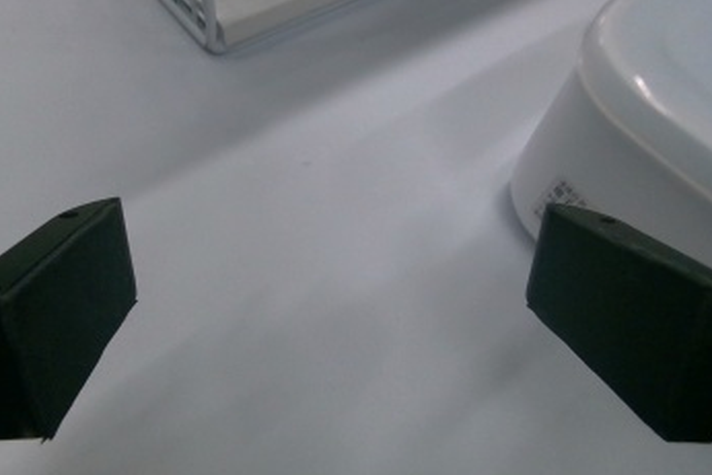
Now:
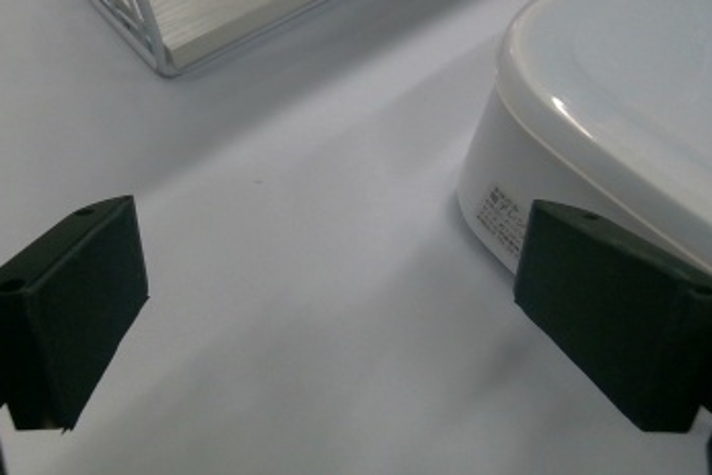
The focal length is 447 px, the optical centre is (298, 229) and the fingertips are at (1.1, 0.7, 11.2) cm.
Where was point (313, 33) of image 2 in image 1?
[368, 21]
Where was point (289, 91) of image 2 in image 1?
[341, 76]
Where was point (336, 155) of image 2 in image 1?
[387, 142]
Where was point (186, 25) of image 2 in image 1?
[241, 3]
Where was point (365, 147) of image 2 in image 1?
[417, 135]
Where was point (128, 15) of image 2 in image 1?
out of view
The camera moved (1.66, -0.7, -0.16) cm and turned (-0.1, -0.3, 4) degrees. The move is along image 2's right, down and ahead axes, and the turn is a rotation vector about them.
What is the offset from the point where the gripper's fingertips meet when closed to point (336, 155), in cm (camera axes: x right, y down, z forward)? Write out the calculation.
Same point in image 1: (387, 142)
Lens distortion: small
Without the rotation = (387, 142) rotated by (0.1, 0.3, -4) degrees = (383, 135)
Parallax in x = 383 - 336 = 47 px
Pixels from centre = 383 - 298 = 85 px
Depth = (focal length × move right - pixels from centre × move ahead) / parallax = (447 × 1.66 - 85 × (-0.16)) / 47 = (742.02 - (-13.6)) / 47 = 755.62 / 47 = 16.1 cm
Right of the camera = (x - centre x) × depth / focal length = (336 - 298) × 16.1 / 447 = 1.4 cm
Down from the camera = (y - centre y) × depth / focal length = (155 - 229) × 16.1 / 447 = -2.7 cm
Offset = (right, down, depth) - fingertips = (1.4, -2.7, 16.1) - (1.1, 0.7, 11.2) = (0.3, -3.4, 4.9) cm
Between the fingers? no
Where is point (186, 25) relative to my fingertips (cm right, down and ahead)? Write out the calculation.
Same point in image 1: (241, 3)
Lens distortion: small
Without the rotation = (241, 3) rotated by (0.1, 0.3, -4) degrees = (228, 7)
Parallax in x = 228 - 186 = 42 px
Pixels from centre = 228 - 298 = -70 px
Depth = (focal length × move right - pixels from centre × move ahead) / parallax = (447 × 1.66 - (-70) × (-0.16)) / 42 = (742.02 - 11.2) / 42 = 730.82 / 42 = 17.4 cm
Right of the camera = (x - centre x) × depth / focal length = (186 - 298) × 17.4 / 447 = -4.4 cm
Down from the camera = (y - centre y) × depth / focal length = (25 - 229) × 17.4 / 447 = -7.9 cm
Offset = (right, down, depth) - fingertips = (-4.4, -7.9, 17.4) - (1.1, 0.7, 11.2) = (-5.5, -8.6, 6.2) cm
Between the fingers? no
